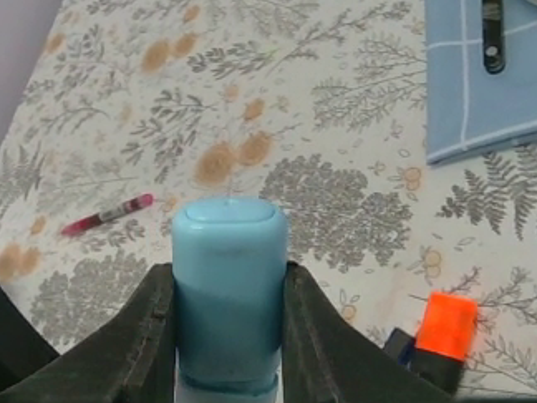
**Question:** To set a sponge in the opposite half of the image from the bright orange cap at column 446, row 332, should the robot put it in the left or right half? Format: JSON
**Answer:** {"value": "left"}

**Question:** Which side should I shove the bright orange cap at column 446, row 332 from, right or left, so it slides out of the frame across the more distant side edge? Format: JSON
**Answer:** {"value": "right"}

